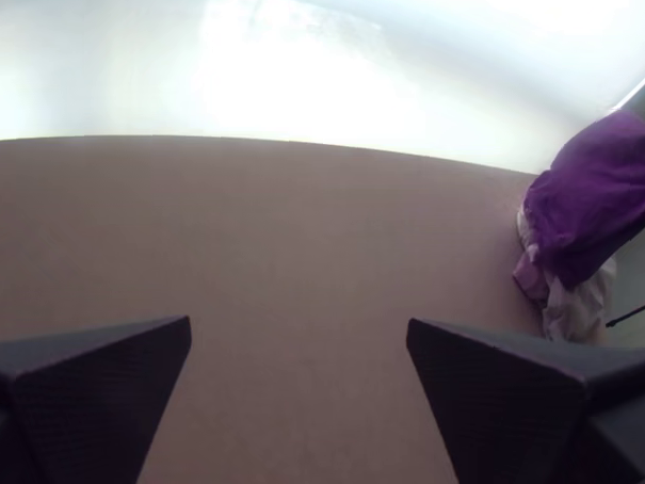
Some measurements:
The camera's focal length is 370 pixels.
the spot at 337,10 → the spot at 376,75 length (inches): 6.6
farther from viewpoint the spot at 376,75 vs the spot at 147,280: spot at 376,75
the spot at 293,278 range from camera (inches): 16.9
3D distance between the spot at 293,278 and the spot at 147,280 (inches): 6.6
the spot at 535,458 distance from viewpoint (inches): 2.0
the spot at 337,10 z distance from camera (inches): 19.4
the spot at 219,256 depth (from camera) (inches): 15.8
